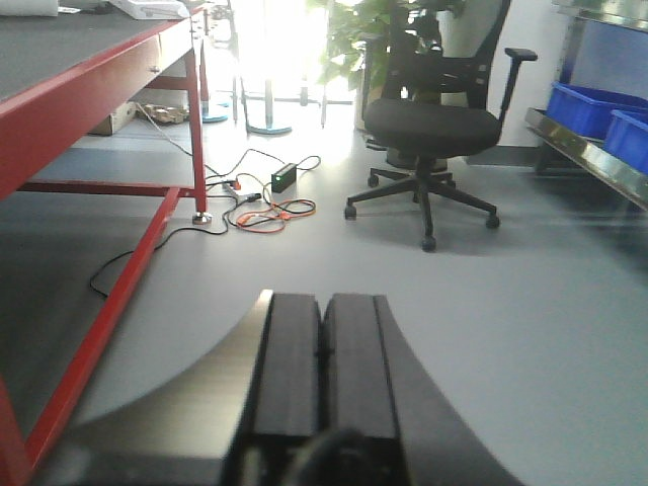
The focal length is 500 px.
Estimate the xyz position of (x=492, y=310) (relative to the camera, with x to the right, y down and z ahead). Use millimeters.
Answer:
(579, 285, 1584)

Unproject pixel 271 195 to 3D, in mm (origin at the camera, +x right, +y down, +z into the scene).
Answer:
(-168, -109, 2183)

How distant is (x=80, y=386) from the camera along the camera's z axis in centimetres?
111.2

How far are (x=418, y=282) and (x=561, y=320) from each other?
17.58 inches

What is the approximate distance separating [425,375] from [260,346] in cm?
3.2

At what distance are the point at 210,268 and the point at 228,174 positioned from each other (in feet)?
2.447

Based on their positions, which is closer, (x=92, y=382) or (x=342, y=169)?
(x=92, y=382)

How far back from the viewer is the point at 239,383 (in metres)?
0.085

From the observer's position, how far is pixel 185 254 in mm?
1775

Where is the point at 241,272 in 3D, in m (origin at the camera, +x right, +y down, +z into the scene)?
(-0.232, 0.177, 1.683)

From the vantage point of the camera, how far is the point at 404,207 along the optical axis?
220.0 centimetres

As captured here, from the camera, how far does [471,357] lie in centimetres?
138.7

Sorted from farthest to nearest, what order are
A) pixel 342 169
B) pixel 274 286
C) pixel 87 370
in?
pixel 342 169 > pixel 274 286 > pixel 87 370

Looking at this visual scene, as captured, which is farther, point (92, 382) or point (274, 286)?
point (274, 286)

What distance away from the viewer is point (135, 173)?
2.295m

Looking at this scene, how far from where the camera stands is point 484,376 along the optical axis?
132.9 centimetres

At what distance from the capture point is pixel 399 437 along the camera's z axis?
0.075m

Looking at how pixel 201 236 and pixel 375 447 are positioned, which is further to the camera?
pixel 201 236

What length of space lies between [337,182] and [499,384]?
1.312 m

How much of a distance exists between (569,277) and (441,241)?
0.458 meters

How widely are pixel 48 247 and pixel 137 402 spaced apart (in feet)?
6.145

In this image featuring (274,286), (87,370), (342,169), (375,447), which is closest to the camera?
(375,447)

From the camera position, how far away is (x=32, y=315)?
55.25 inches
